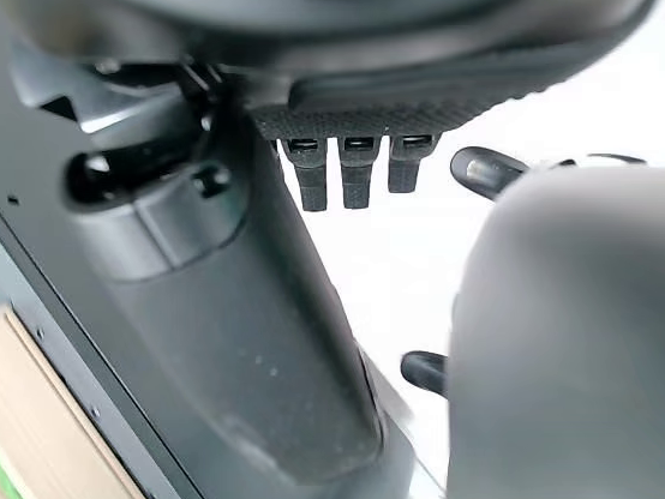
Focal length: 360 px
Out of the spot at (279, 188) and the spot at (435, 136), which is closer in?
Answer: the spot at (279, 188)
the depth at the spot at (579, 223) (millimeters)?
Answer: approx. 104mm
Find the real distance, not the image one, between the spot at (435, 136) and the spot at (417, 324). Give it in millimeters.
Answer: approx. 582mm
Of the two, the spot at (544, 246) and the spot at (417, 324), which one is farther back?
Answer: the spot at (417, 324)
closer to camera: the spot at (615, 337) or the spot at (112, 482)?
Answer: the spot at (615, 337)
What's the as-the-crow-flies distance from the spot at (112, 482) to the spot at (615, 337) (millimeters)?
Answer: approx. 381mm
